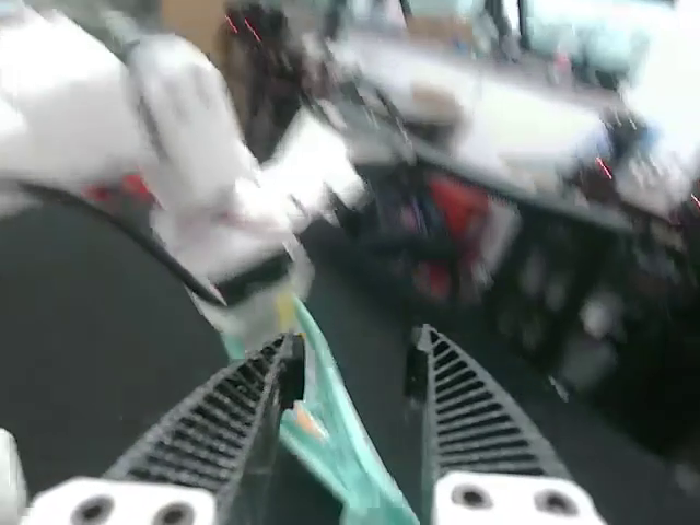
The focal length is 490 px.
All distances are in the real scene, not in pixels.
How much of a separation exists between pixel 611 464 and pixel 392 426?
191 millimetres

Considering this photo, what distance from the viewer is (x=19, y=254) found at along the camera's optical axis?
47.2cm

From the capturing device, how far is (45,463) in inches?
12.07

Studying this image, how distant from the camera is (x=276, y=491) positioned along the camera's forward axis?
328mm

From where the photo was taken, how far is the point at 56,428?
32.9cm

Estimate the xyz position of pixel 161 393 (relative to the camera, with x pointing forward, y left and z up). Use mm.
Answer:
(372, 147, -98)

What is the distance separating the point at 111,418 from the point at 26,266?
0.207 metres

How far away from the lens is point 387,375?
0.443m

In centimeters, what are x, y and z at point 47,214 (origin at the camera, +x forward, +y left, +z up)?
(54.2, 33.9, 5.3)

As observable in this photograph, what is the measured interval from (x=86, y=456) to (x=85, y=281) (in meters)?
0.193

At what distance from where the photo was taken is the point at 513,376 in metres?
0.481

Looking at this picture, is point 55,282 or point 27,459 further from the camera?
point 55,282

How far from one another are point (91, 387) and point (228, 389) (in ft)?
1.059

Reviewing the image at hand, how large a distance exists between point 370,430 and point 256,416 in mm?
316

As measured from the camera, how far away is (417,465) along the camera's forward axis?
371 millimetres

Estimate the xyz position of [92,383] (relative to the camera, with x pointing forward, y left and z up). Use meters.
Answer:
(0.366, 0.196, -0.089)

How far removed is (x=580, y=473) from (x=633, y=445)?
77 mm

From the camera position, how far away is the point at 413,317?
20.63 inches

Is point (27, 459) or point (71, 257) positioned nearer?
point (27, 459)

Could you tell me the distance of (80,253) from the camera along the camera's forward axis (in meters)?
0.493
